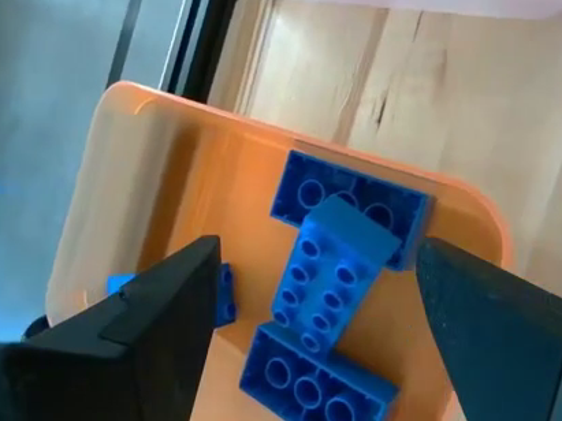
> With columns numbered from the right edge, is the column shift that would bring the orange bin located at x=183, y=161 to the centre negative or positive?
negative
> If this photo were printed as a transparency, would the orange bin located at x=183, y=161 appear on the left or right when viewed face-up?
left
